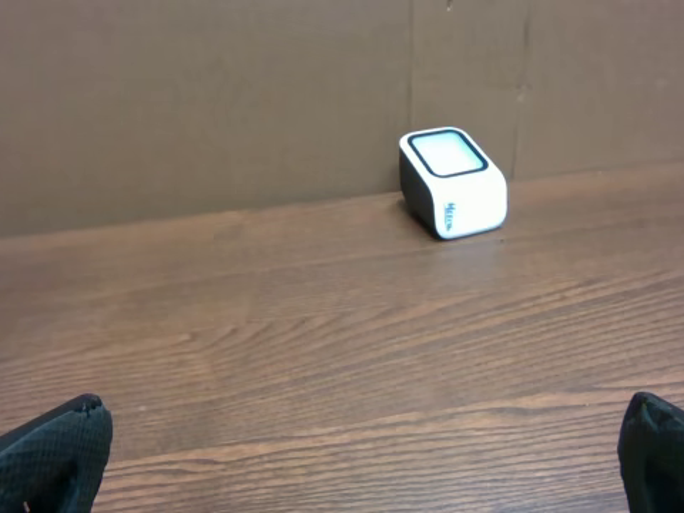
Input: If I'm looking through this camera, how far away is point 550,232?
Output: 50.2 cm.
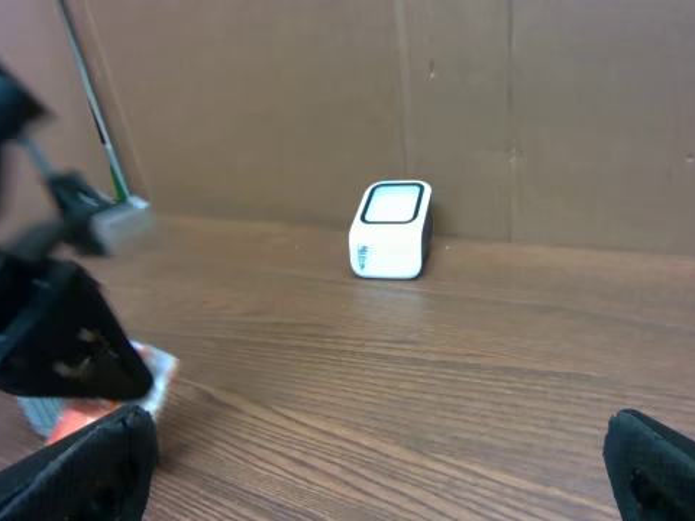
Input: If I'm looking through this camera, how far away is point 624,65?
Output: 47.3 cm.
